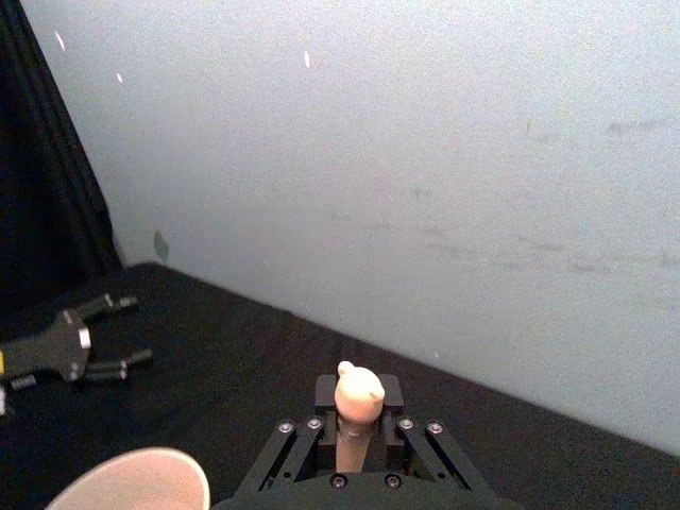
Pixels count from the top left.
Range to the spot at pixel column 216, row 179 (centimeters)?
64.7
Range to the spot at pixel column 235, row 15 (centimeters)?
49.0
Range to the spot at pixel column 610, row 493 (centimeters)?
34.5
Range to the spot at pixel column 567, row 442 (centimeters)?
39.3
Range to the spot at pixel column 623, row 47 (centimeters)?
28.7
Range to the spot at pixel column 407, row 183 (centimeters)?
43.9
